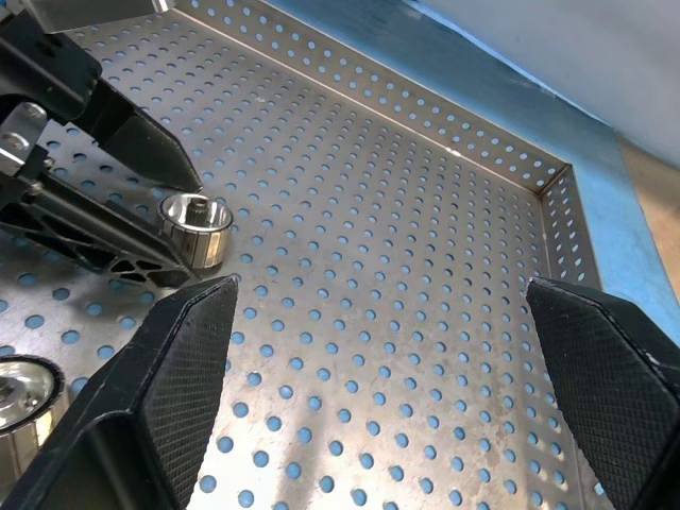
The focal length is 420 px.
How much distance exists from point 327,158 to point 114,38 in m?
0.17

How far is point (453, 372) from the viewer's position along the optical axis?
227mm

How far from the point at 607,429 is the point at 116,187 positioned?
0.739 ft

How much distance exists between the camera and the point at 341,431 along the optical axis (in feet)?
0.60

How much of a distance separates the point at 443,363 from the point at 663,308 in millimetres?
238

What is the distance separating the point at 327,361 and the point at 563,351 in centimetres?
13.2

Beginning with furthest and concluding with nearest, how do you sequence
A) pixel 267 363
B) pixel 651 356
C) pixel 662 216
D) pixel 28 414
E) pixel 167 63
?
1. pixel 662 216
2. pixel 167 63
3. pixel 267 363
4. pixel 28 414
5. pixel 651 356

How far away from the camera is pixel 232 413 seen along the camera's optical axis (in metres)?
0.17

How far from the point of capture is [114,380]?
6.0 centimetres

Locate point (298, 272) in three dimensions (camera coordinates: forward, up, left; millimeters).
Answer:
(228, -10, 20)

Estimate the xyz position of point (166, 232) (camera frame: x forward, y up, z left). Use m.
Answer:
(0.191, 0.010, 0.076)

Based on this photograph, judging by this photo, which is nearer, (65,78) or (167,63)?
(65,78)

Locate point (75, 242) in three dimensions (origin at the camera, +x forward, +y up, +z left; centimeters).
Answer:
(15.2, 0.4, 9.4)

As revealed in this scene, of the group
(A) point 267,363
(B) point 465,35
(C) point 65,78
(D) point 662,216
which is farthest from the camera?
(B) point 465,35

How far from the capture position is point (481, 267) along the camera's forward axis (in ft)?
0.94

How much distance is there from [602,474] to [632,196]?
49.9 centimetres

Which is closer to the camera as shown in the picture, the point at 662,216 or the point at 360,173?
the point at 360,173

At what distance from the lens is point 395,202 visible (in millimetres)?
299

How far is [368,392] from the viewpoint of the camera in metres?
0.20

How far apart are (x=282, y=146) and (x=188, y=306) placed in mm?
225

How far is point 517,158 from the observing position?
37.5cm

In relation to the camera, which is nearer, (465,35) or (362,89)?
(362,89)

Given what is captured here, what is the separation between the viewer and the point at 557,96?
1.903 feet
